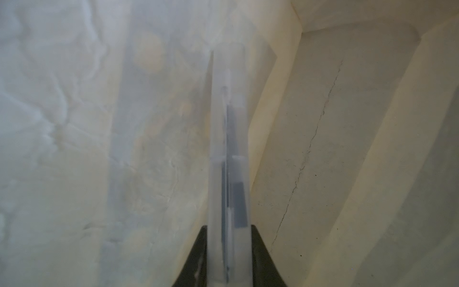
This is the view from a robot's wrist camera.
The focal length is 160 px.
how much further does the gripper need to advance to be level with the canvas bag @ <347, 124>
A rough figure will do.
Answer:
12cm or so.
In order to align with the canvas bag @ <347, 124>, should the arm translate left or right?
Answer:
Should be right.
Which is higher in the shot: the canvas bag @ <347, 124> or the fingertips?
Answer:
The canvas bag @ <347, 124> is higher in the shot.
